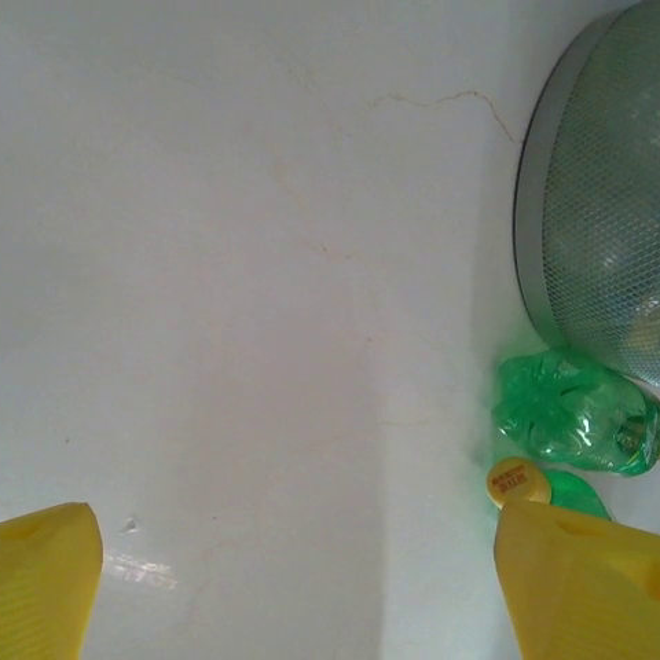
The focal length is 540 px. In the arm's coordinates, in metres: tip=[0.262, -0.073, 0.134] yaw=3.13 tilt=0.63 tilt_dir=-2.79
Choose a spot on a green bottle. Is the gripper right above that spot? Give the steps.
Green bottle: at (567, 409)
Spot straight below the gripper: (104, 365)
Gap right in the picture ≈ 0.215 m
Gap up in the picture ≈ -0.051 m
Picture right, in the arm's axes = (cos(yaw), sin(yaw)) = (cos(3.13), sin(3.13)) = (-1.000, 0.012)
Picture up, in the arm's axes = (-sin(yaw), cos(yaw)) = (-0.012, -1.000)
Move = gap right × picture right + gap up × picture up = 0.215 × (-1.000, 0.012) + (-0.051) × (-0.012, -1.000) = (-0.214, 0.054) m
New position = tip + move = (0.262, -0.073) + (-0.214, 0.054) = (0.048, -0.019) m
Length of the move = √((-0.214)² + 0.054²) = 0.221 m
Lined up (within 0.02 m)? 0.221 ≥ 0.02, so no
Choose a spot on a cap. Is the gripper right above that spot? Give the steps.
Cap: at (514, 477)
Spot straight below the gripper: (104, 365)
Gap right in the picture ≈ 0.199 m
Gap up in the picture ≈ -0.092 m
Picture right, in the arm's axes = (cos(yaw), sin(yaw)) = (cos(3.13), sin(3.13)) = (-1.000, 0.012)
Picture up, in the arm's axes = (-sin(yaw), cos(yaw)) = (-0.012, -1.000)
Move = gap right × picture right + gap up × picture up = 0.199 × (-1.000, 0.012) + (-0.092) × (-0.012, -1.000) = (-0.198, 0.094) m
New position = tip + move = (0.262, -0.073) + (-0.198, 0.094) = (0.064, 0.021) m
Length of the move = √((-0.198)² + 0.094²) = 0.219 m
Lined up (within 0.02 m)? 0.219 ≥ 0.02, so no
